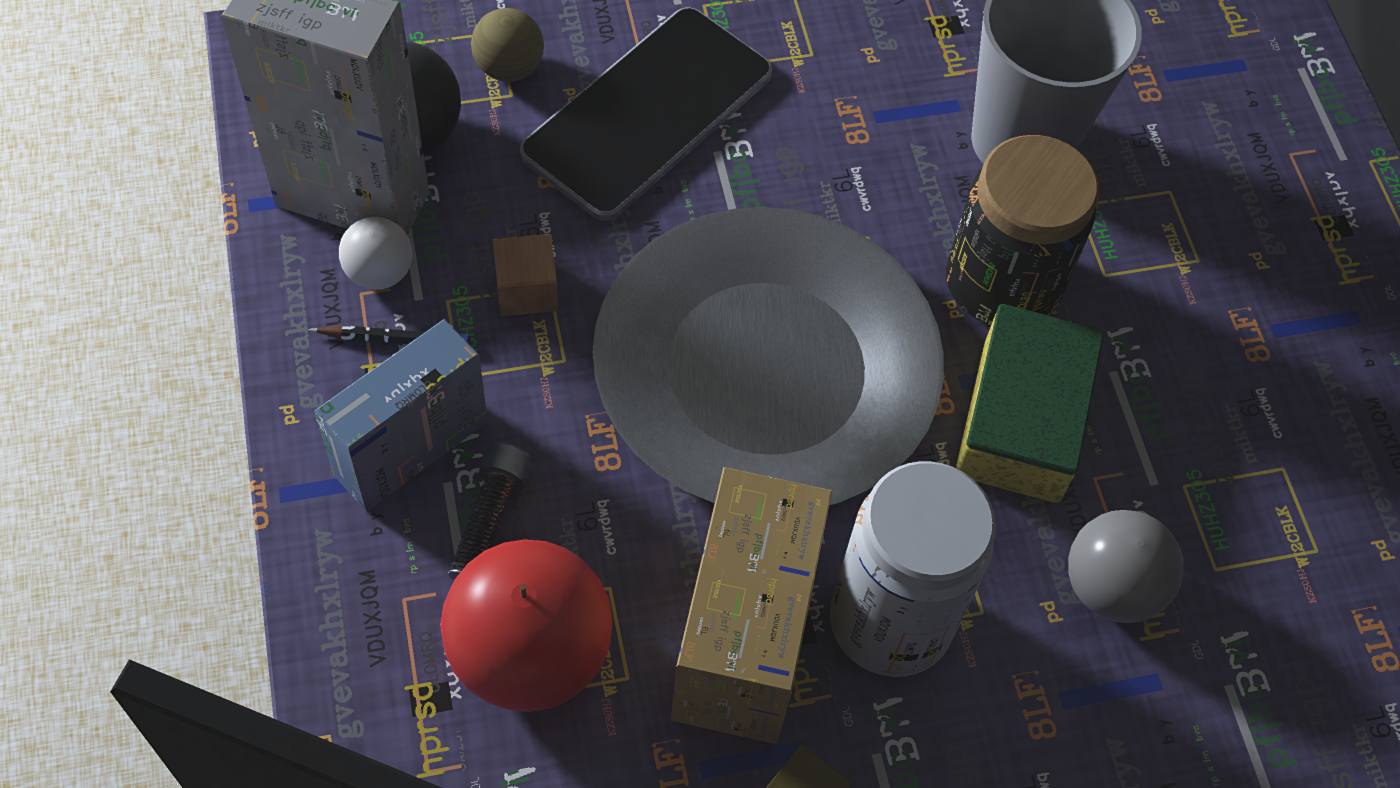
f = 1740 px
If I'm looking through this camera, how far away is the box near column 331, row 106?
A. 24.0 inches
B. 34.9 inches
B
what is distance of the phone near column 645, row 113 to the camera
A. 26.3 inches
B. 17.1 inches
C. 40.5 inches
C
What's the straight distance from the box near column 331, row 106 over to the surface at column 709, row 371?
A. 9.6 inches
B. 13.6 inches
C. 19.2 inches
A
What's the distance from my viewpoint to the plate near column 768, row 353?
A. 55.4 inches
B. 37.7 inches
B
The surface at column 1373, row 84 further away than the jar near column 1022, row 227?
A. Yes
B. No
A
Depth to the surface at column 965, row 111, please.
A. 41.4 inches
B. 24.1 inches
A
